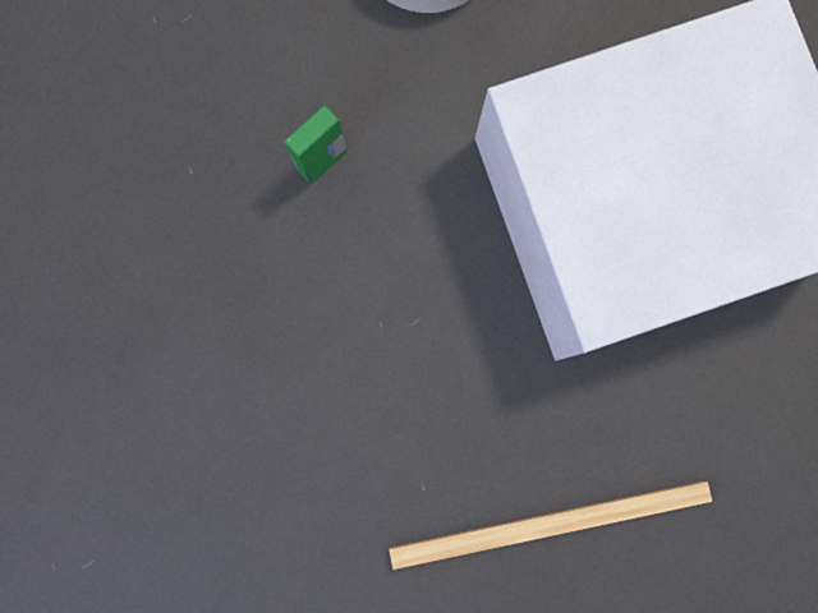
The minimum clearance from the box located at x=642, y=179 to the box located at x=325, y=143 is 7.6 centimetres.
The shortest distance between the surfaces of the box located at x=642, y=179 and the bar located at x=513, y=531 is 8.4 centimetres.
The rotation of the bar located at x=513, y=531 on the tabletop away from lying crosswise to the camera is 12 deg.
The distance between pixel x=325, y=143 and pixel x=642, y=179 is 16.6 centimetres.
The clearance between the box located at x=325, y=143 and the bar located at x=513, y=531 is 21.3 centimetres.
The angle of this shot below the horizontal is 84 deg.
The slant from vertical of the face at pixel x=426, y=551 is 90 deg.
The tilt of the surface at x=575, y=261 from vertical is 90 deg.
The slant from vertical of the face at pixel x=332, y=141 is 0 deg.
